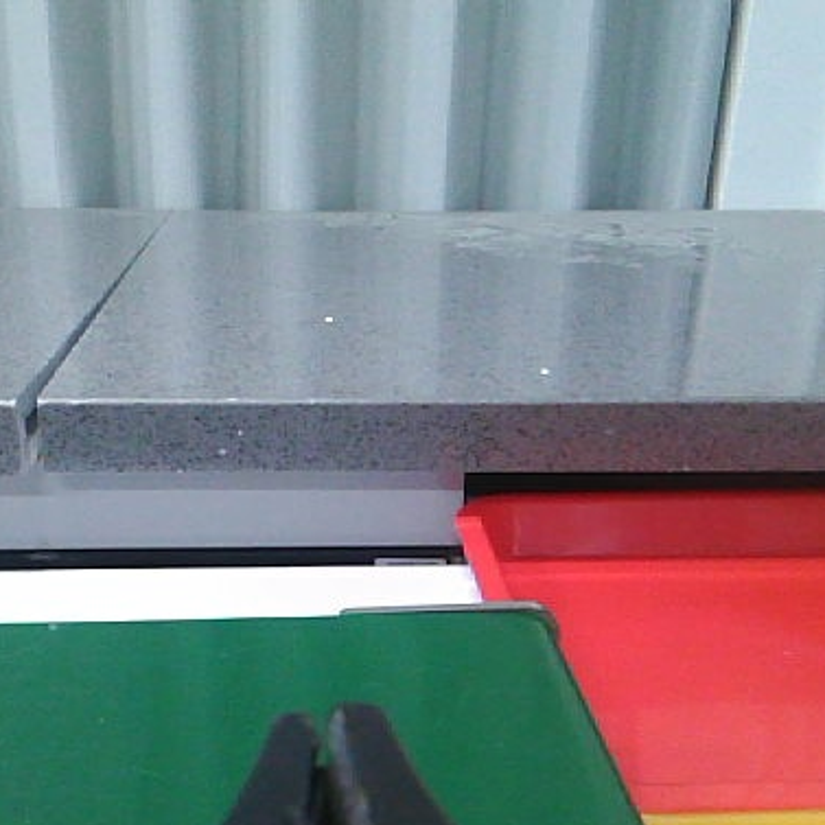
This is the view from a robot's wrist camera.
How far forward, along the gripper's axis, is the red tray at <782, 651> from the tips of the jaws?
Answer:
Looks like 13.4 in.
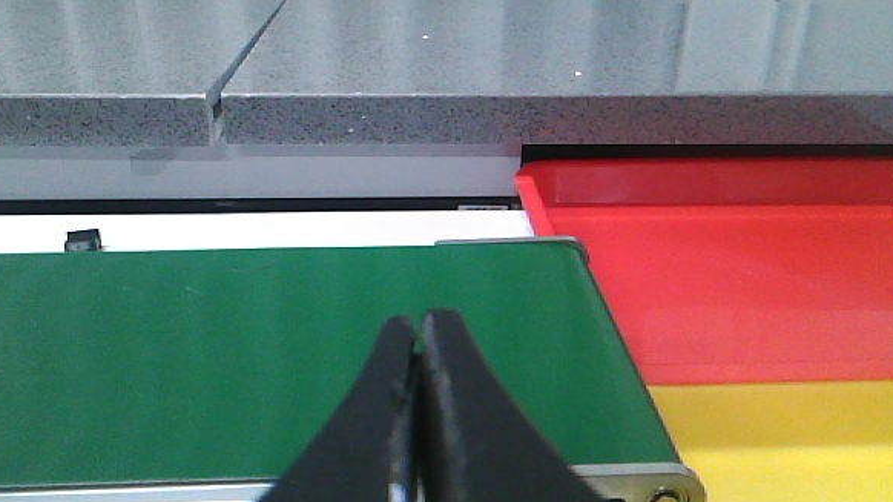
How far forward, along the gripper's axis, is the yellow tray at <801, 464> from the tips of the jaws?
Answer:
Looks like 7.0 in.
